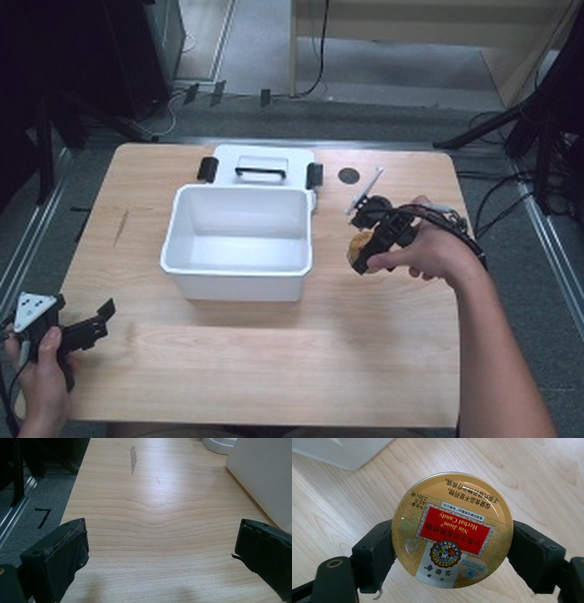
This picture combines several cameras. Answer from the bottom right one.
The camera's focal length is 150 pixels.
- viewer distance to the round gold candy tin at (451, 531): 8.1 centimetres.
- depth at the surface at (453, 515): 7.9 centimetres.
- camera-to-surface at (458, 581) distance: 8.7 centimetres.
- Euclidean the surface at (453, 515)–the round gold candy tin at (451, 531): 0.9 centimetres.
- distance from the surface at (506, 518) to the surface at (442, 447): 13.8 centimetres.
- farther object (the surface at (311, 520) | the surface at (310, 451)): The surface at (311, 520).
